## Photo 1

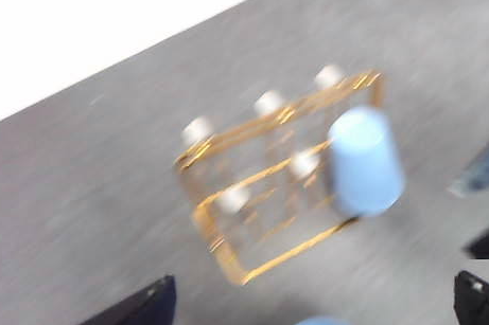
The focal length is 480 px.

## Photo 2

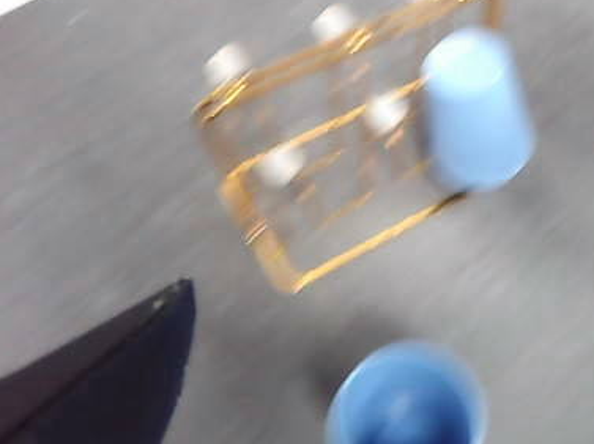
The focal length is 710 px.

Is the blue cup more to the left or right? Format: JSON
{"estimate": "right"}
